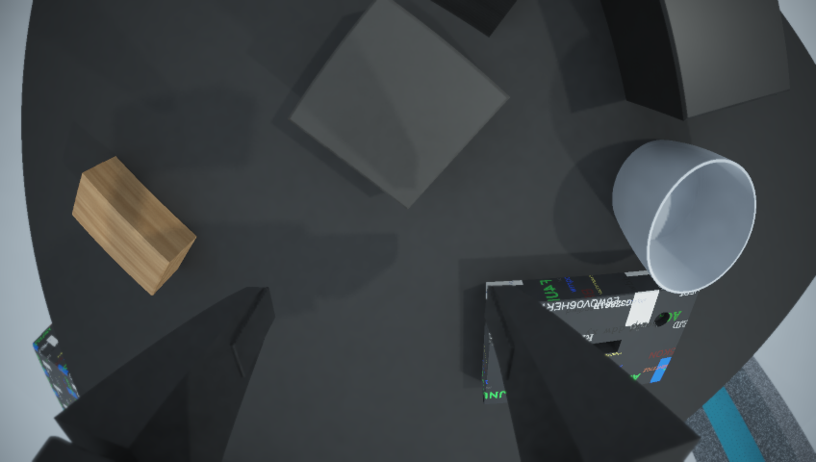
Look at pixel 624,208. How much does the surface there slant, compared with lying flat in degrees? ~84 degrees
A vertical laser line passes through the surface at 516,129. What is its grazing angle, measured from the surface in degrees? ~90 degrees
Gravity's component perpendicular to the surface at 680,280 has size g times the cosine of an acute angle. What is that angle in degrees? ~88 degrees
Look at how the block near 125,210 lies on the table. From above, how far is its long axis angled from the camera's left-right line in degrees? ~45 degrees
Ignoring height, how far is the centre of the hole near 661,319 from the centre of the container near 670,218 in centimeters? ~6.5 cm
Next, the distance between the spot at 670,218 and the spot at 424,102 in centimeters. ~13.1 cm
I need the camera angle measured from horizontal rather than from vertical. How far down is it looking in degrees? ~63 degrees
